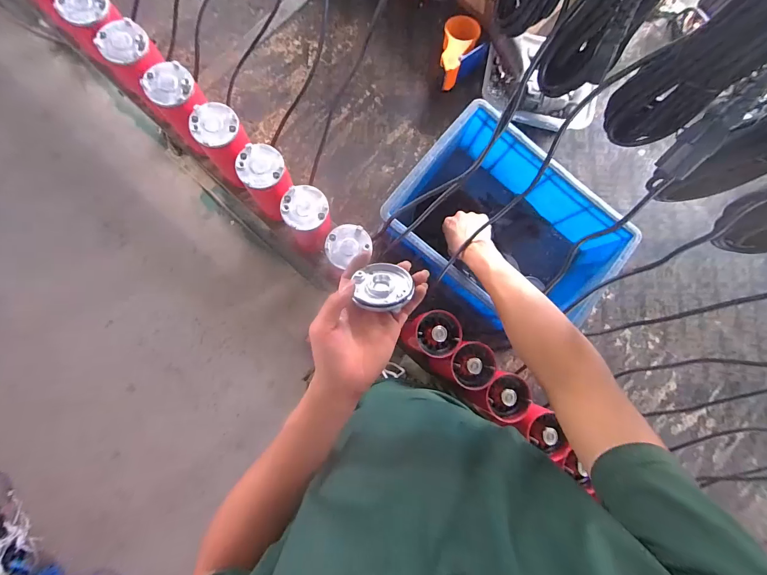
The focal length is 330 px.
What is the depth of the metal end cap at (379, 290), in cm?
38.5
